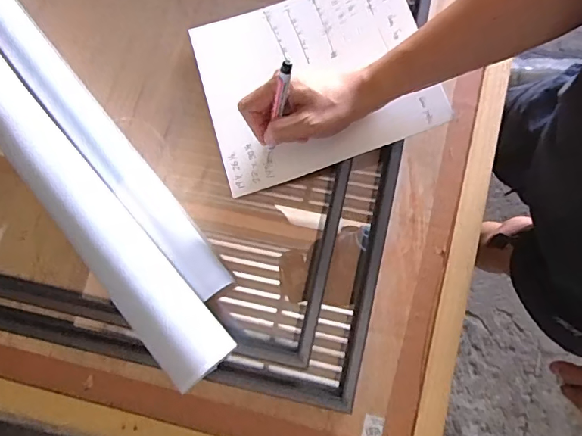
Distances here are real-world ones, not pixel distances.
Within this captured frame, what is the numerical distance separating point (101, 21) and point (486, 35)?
426 mm

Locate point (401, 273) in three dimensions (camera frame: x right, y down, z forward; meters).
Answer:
(0.119, 0.059, 0.503)

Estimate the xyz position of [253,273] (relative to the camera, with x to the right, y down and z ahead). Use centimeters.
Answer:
(-4.1, 6.0, 50.9)

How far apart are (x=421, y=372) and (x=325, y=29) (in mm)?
385

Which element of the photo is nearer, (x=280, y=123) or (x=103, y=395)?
(x=280, y=123)

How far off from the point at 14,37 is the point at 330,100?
34.6cm

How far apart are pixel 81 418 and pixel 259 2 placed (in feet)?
1.699

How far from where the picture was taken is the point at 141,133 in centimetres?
52.9

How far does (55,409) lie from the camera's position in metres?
0.491

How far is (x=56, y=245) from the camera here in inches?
20.20

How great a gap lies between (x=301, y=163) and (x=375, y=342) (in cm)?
20.3

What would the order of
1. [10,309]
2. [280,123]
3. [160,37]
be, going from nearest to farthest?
[280,123], [10,309], [160,37]

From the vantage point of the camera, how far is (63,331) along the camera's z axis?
479 mm

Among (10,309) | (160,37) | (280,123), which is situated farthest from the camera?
(160,37)

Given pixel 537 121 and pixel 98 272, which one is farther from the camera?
pixel 537 121

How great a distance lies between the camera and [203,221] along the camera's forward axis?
1.716 feet

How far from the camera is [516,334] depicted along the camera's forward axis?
1.241 meters

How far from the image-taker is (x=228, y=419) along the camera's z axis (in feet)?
1.600

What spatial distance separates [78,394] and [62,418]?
27mm

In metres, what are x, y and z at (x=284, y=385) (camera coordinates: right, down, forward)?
(-0.006, 0.165, 0.467)

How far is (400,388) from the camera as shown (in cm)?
49.3

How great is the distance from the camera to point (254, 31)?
0.533m

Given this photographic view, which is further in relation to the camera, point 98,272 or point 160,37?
point 160,37
